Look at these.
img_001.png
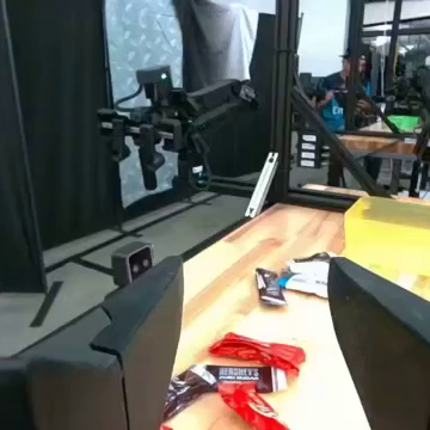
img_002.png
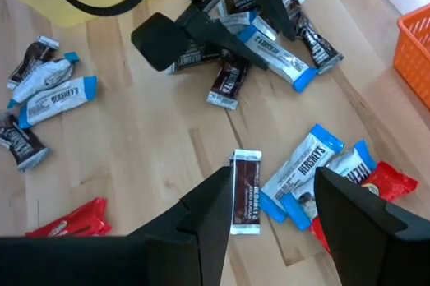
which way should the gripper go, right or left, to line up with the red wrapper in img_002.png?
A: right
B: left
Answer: B
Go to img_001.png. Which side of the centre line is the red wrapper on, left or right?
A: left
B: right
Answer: B
